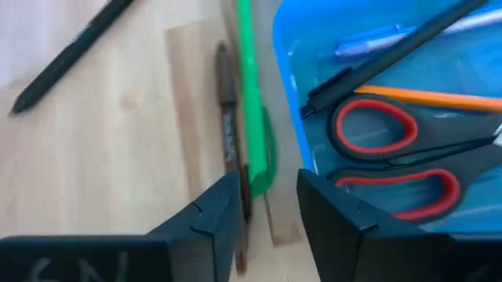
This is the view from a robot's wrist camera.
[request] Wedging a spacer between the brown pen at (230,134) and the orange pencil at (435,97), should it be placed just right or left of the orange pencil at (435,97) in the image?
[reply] Left.
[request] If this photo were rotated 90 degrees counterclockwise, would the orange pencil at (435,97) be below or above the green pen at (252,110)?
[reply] Above.
